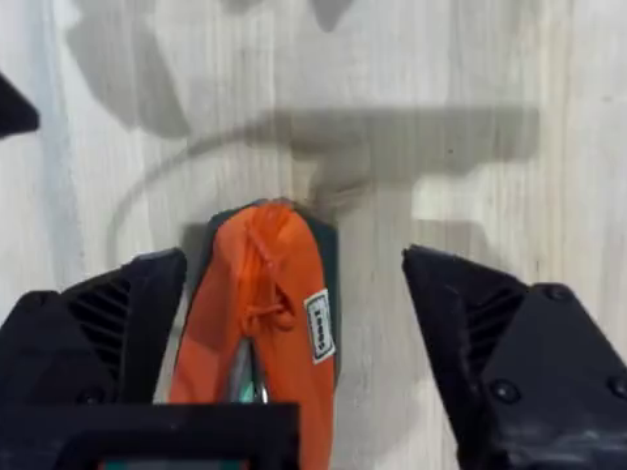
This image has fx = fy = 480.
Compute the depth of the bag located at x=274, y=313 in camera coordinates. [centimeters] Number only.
20.3
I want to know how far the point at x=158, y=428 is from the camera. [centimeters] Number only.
11.0
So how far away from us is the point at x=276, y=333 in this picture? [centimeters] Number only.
20.9
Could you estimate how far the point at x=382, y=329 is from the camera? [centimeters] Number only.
30.6
